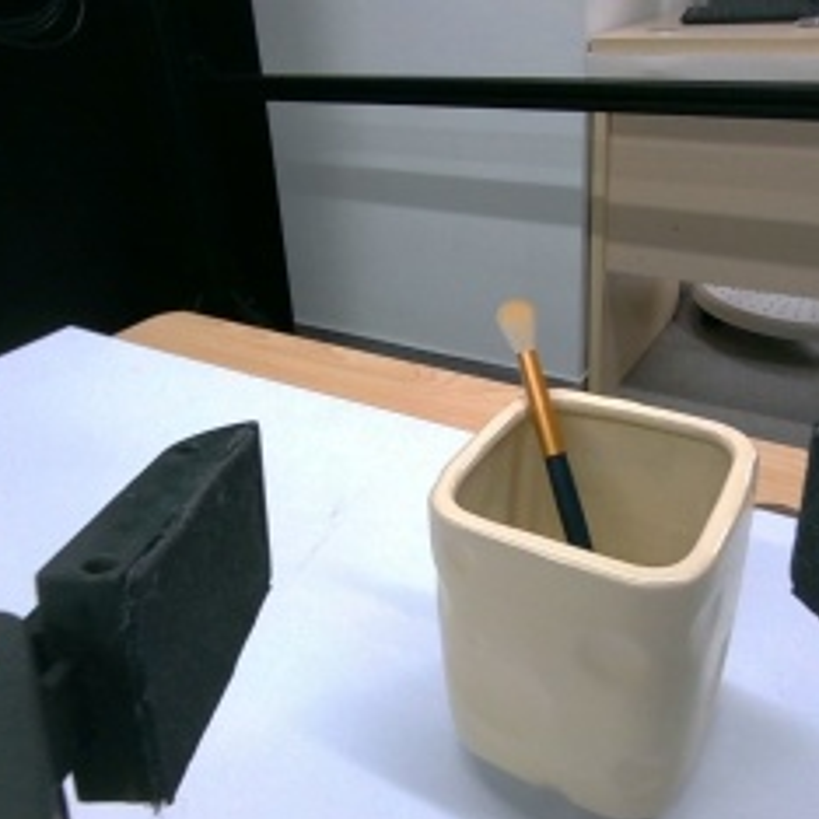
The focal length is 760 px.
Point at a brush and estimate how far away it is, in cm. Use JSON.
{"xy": [544, 432], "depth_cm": 24.8}
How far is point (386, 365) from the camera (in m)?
0.57
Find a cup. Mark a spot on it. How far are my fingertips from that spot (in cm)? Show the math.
Where the fingertips would meet: at (528, 464), depth ~ 11.2 cm
Cup: at (593, 649), depth ~ 19.6 cm
Forward = object depth - fingertip depth = 19.6 - 11.2 = 8.4 cm
Right of the fingertips ~ 2.3 cm
Down from the fingertips ~ 5.3 cm
Straight-line distance = sqrt(forward**2 + right**2 + down**2) = sqrt(8.4**2 + 2.3**2 + 5.3**2) = 10.2 cm
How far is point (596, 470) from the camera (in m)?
0.26
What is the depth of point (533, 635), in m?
0.21
